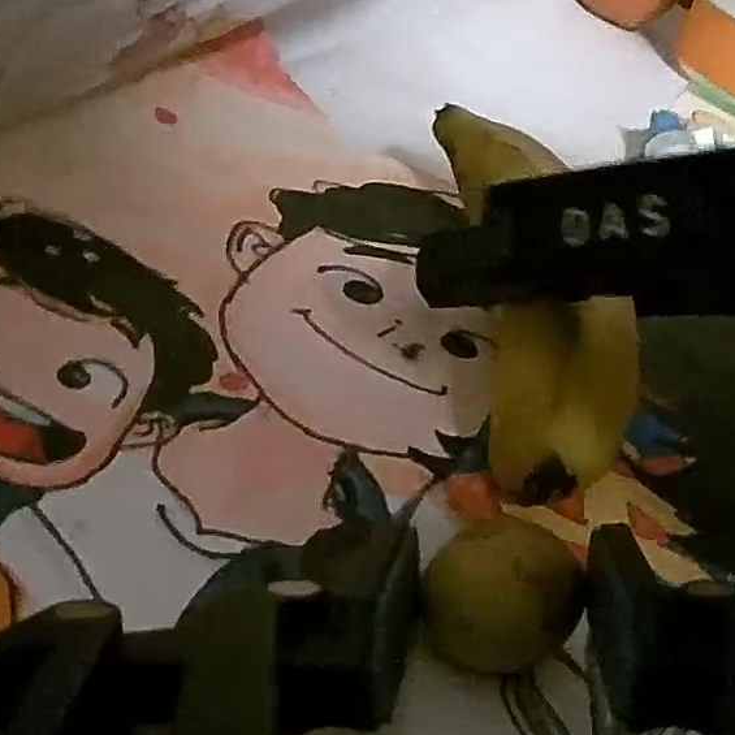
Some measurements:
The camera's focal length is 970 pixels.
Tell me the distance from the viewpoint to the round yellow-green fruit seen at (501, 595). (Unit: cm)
Roughly 14.2 centimetres from the viewpoint.
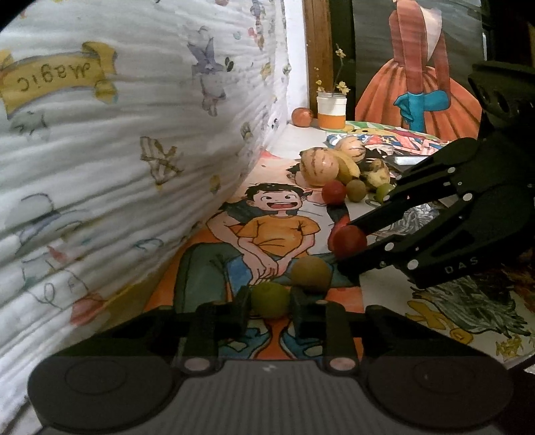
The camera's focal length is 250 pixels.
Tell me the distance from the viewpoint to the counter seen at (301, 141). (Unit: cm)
Roughly 52.9 centimetres from the viewpoint.
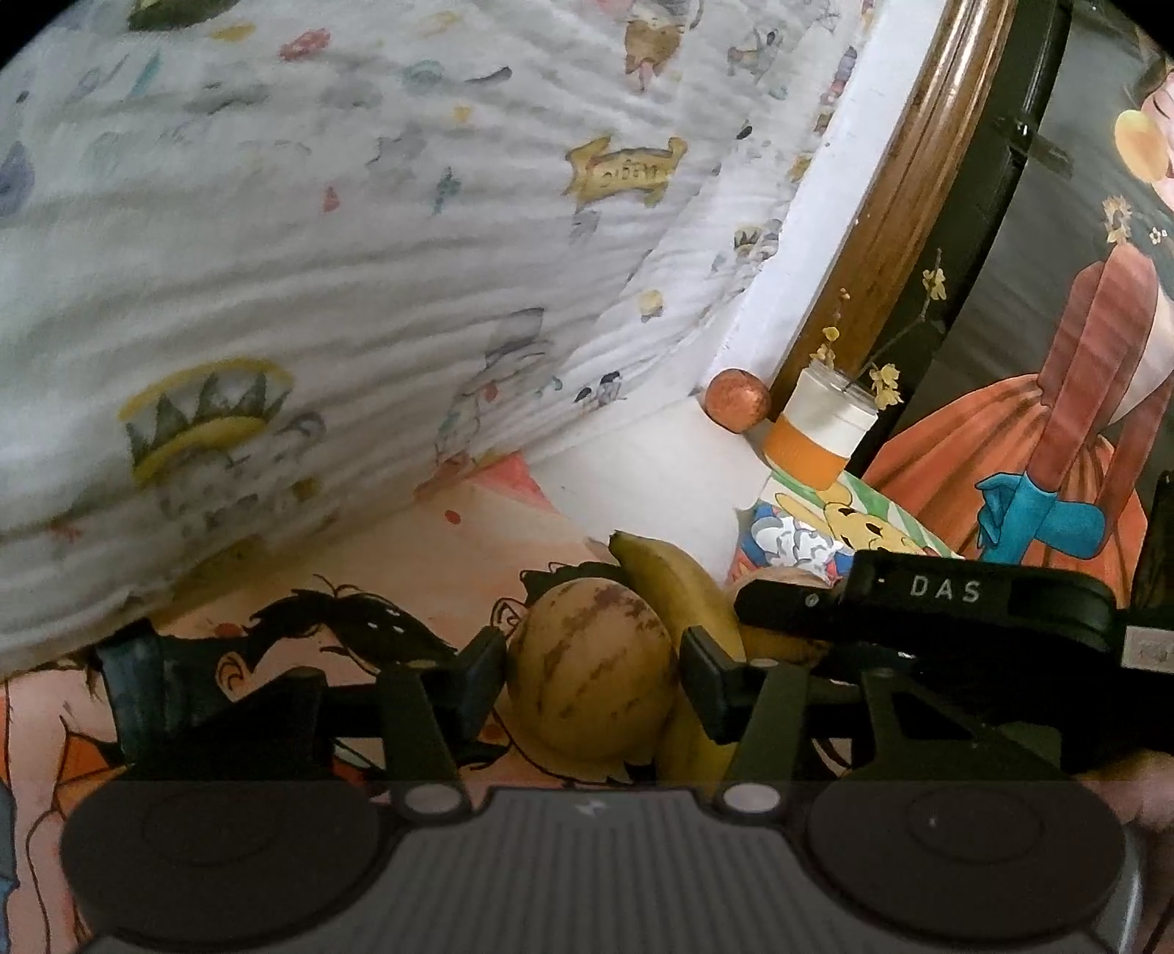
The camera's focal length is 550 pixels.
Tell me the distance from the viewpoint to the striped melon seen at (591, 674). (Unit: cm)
Roughly 13.4 centimetres from the viewpoint.
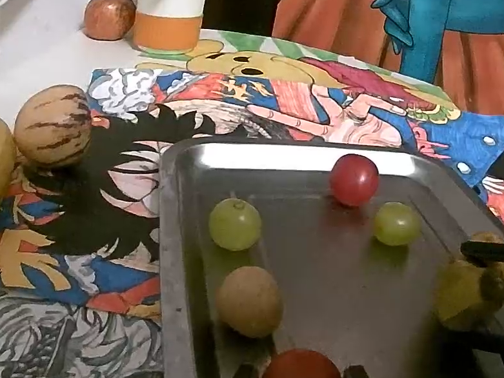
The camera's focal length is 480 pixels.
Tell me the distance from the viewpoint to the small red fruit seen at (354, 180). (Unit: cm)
Roughly 27.8 centimetres from the viewpoint.
